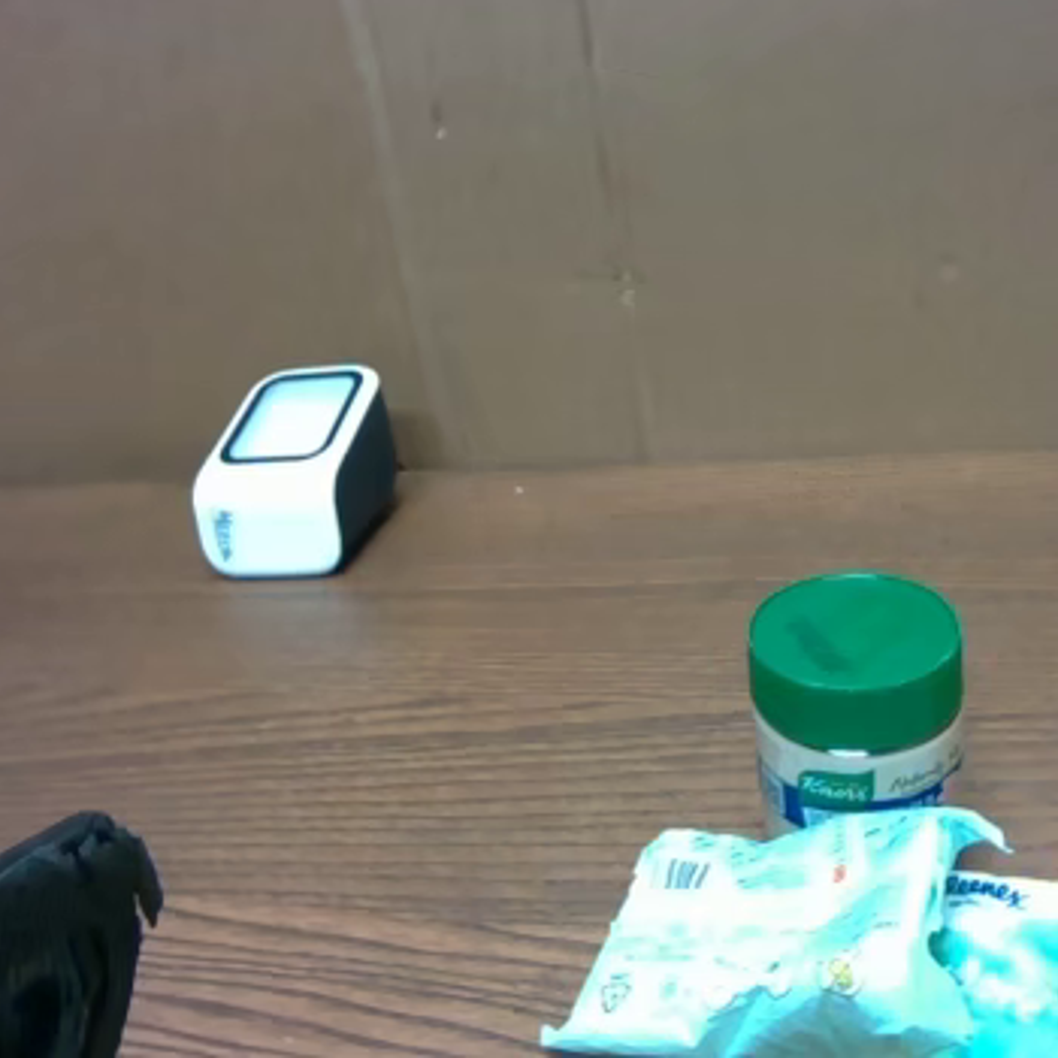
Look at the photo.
**Question:** Give me the range from the camera to the teal packet at (1011,947). Reply in plain English.
**Answer:** 25.7 cm.

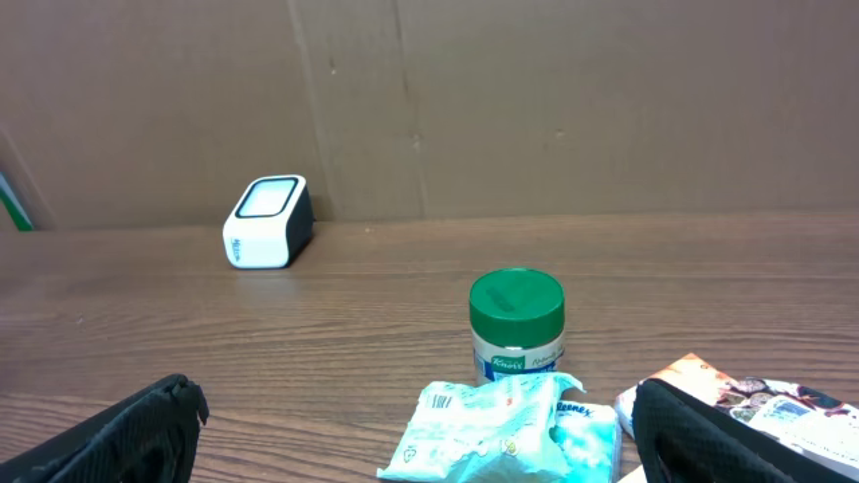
**Question:** Give me the range from the camera to the teal packet at (475,438). Reply in plain English.
**Answer:** 25.9 cm.

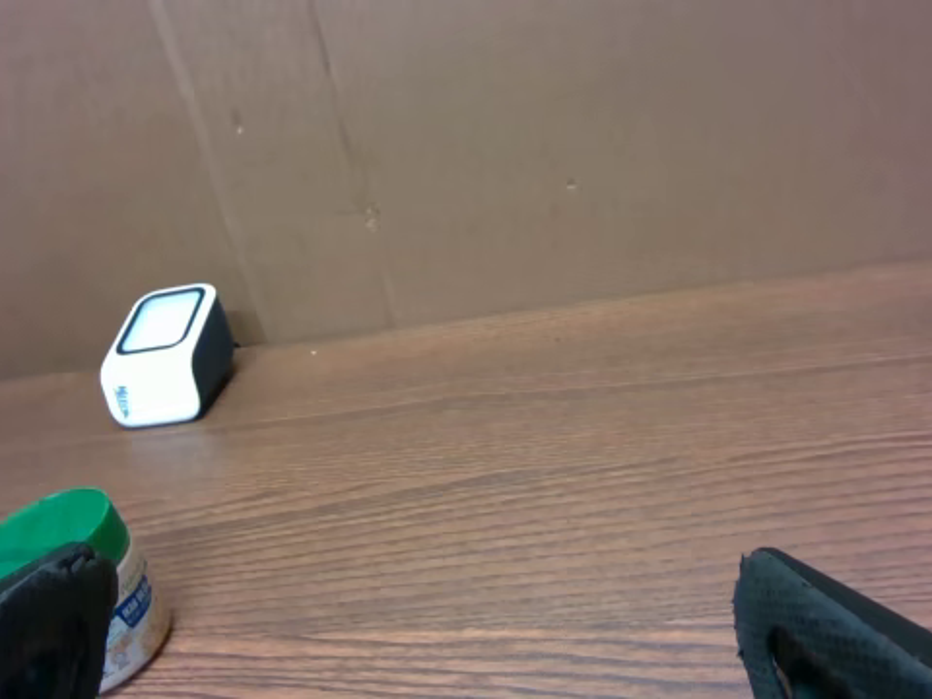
**Question:** Give me the range from the camera to the white barcode scanner at (167,358). Reply in plain English.
**Answer:** 54.4 cm.

